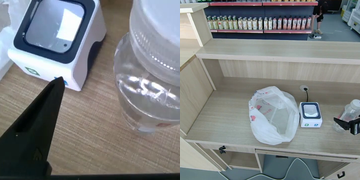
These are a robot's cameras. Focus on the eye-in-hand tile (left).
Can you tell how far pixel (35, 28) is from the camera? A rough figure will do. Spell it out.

Two hundred sixteen millimetres

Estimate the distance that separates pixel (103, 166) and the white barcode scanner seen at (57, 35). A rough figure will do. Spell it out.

One hundred seventy-seven millimetres

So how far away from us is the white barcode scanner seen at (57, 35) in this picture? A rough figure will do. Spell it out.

Two hundred five millimetres

